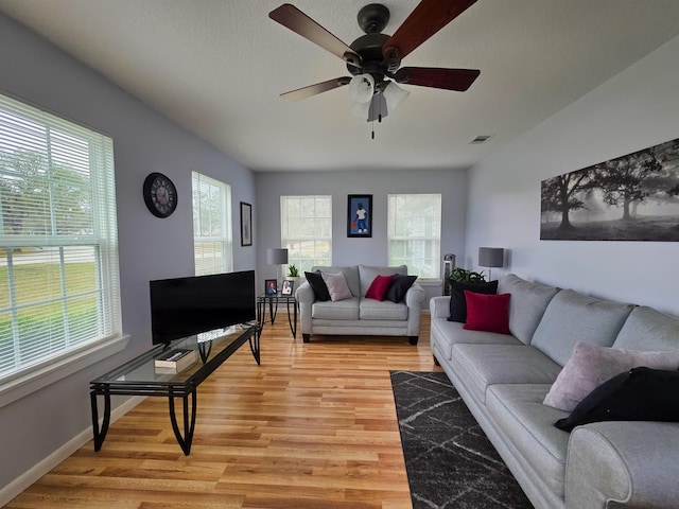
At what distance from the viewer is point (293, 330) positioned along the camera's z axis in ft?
13.4

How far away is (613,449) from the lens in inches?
39.4

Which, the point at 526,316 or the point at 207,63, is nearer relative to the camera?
the point at 207,63

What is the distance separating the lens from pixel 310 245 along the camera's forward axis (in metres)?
5.35

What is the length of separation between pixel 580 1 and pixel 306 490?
2827 mm

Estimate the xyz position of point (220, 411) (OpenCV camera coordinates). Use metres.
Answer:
(-0.93, 1.22, 2.30)

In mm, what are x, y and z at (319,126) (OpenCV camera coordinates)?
(-200, -1305, 3027)

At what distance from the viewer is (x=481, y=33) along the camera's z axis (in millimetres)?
1652

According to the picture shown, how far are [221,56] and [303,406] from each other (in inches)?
100

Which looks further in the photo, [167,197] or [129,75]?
[167,197]

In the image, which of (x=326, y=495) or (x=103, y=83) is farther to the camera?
(x=103, y=83)

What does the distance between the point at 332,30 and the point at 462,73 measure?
753 mm

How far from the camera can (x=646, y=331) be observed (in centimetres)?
155

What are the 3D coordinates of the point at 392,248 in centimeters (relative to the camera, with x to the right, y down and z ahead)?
(93, -10, 525)

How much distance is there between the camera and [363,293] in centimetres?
437

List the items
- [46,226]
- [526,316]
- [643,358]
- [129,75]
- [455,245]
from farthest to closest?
[455,245] > [526,316] > [129,75] > [46,226] > [643,358]

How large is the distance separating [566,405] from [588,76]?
7.28ft

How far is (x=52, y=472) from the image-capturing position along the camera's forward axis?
1712 millimetres

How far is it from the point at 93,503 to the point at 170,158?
261cm

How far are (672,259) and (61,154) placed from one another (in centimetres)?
376

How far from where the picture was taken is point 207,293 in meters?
2.65

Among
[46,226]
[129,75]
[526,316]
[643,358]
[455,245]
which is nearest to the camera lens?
[643,358]

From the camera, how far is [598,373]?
137cm
